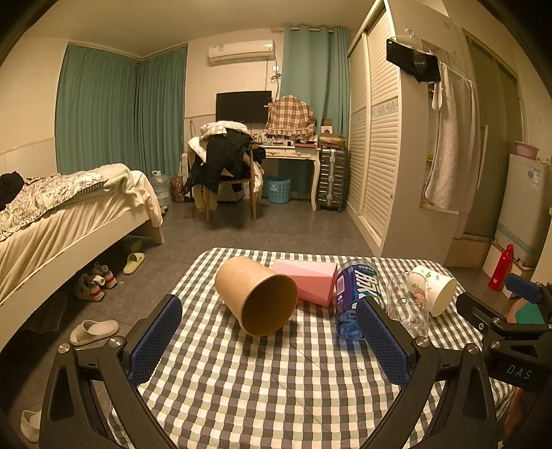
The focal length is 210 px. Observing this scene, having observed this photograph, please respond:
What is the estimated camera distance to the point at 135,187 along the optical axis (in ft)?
3.79

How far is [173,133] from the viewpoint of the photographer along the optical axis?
2.68 metres

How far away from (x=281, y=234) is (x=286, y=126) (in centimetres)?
135.2

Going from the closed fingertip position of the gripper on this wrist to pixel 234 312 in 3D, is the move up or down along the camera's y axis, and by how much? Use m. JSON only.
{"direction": "down", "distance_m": 0.052}

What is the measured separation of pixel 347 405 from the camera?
0.16m

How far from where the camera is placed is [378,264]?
1.338 ft

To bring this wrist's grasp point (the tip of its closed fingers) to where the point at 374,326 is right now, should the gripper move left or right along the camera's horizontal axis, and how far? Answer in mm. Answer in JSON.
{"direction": "right", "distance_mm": 50}

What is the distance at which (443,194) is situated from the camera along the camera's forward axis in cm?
97.8

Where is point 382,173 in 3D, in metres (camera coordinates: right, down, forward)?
(0.848, -0.466, 1.369)

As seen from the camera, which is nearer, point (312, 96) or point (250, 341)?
point (250, 341)

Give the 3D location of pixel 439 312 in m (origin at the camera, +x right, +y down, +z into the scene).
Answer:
(0.279, 0.123, 0.247)

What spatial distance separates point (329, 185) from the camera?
2.22 metres

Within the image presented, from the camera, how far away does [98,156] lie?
2.02m

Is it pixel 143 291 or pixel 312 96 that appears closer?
pixel 143 291

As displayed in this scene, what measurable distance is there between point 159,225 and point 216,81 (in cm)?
215.4

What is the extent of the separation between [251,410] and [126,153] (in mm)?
3563

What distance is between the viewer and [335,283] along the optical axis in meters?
0.30

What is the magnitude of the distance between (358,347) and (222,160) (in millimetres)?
1500

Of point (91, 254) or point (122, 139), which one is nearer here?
point (91, 254)

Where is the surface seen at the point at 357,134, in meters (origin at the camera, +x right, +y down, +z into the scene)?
(0.942, -1.069, 1.920)

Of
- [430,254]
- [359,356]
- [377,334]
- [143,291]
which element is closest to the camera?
[377,334]

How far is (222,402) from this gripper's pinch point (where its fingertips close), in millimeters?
143

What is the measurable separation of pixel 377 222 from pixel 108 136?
3.38 metres

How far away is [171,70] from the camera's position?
2231 millimetres

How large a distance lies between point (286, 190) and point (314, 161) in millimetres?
532

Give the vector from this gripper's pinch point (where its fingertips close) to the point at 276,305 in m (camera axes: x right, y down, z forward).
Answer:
(0.011, 0.061, 0.156)

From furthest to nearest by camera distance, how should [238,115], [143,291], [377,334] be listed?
[238,115]
[143,291]
[377,334]
